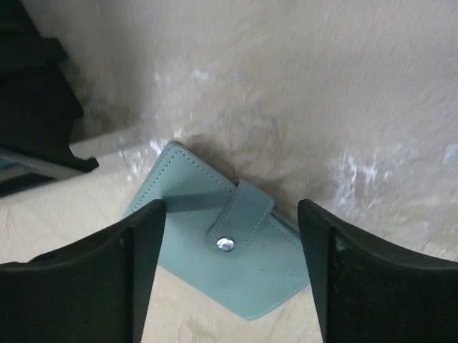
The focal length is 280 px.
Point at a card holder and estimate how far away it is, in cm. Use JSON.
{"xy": [215, 264], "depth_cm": 15.8}
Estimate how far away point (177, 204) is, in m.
0.144
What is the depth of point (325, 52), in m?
0.124
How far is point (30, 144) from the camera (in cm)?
10.7
